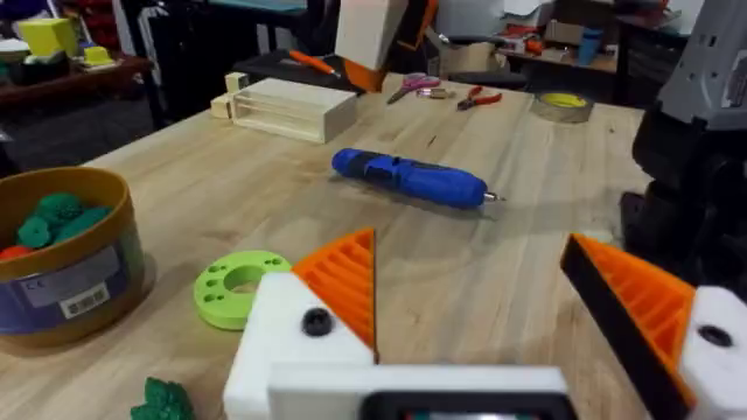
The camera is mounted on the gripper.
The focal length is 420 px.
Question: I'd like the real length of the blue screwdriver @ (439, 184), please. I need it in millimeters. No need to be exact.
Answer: 230 millimetres

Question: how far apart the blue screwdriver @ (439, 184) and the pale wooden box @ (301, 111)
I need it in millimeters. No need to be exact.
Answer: 293 millimetres

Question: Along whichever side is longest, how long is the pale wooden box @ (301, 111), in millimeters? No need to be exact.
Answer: 212 millimetres

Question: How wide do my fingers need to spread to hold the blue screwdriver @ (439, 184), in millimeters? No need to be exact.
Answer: 42 millimetres

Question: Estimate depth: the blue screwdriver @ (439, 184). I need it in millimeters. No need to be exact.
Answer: 509 millimetres

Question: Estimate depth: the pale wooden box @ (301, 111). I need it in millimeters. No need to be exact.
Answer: 686 millimetres

